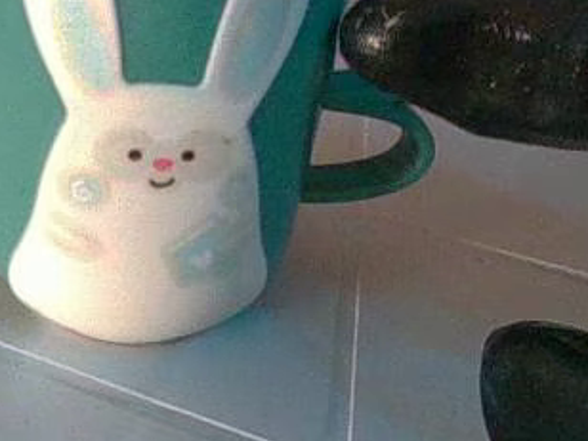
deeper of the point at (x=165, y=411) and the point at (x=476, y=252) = point at (x=476, y=252)
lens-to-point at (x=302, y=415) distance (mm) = 169
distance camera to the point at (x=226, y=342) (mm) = 185
